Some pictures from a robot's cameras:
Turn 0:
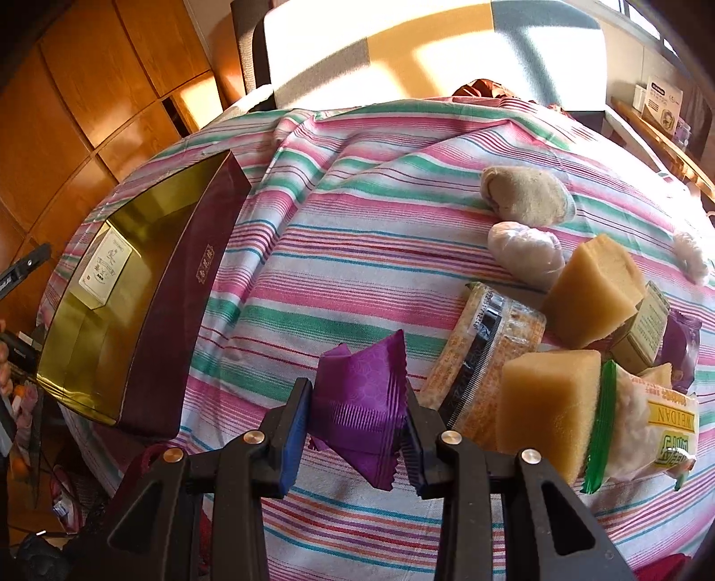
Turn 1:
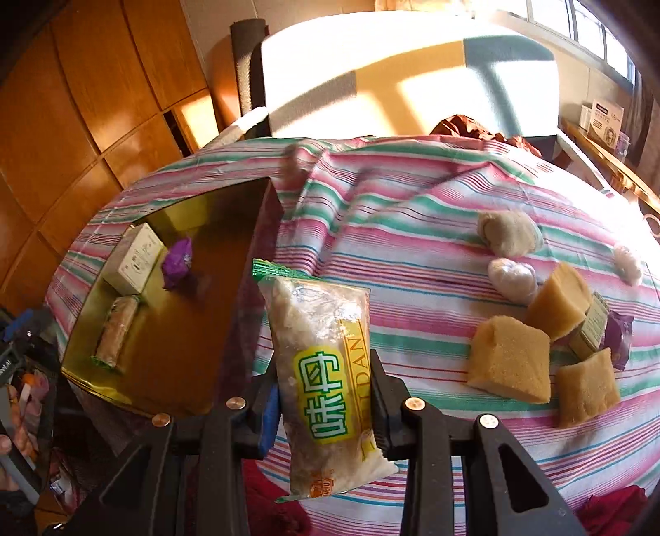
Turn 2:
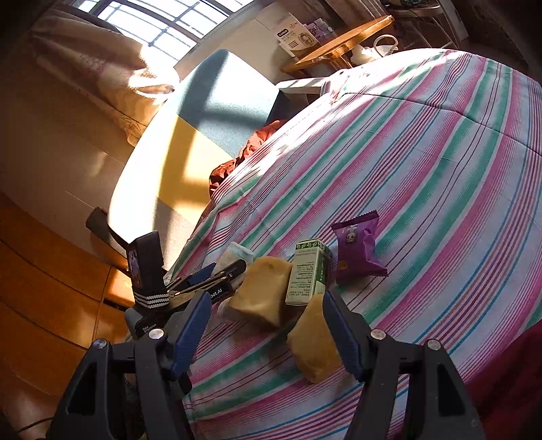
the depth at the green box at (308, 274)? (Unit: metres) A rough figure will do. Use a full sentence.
The green box at (308, 274) has a depth from the camera of 0.21 m.

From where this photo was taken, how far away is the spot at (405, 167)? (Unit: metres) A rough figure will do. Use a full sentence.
From the lens, the spot at (405, 167) is about 0.20 m away.

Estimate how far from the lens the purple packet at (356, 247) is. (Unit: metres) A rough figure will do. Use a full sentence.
The distance between the lens and the purple packet at (356, 247) is 0.18 m.

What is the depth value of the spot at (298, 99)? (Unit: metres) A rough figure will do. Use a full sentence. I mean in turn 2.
The z-distance from the camera to the spot at (298, 99) is 0.79 m.

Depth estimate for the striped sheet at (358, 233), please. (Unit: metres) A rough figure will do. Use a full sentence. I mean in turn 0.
From the lens, the striped sheet at (358, 233) is about 0.21 m away.

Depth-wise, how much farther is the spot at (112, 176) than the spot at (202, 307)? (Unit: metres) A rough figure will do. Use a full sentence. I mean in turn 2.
The depth gap between the spot at (202, 307) and the farther spot at (112, 176) is 0.90 m.

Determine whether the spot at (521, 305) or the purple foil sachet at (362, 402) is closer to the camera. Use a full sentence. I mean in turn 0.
Between the purple foil sachet at (362, 402) and the spot at (521, 305), the nearer to the camera turns out to be the purple foil sachet at (362, 402).

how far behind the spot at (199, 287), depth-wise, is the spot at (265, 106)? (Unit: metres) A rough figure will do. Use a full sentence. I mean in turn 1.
Seen from the camera, the spot at (265, 106) lies further off than the spot at (199, 287) by about 0.57 m.

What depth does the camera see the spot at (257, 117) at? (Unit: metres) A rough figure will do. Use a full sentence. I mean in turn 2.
The spot at (257, 117) appears at a camera distance of 0.81 m.

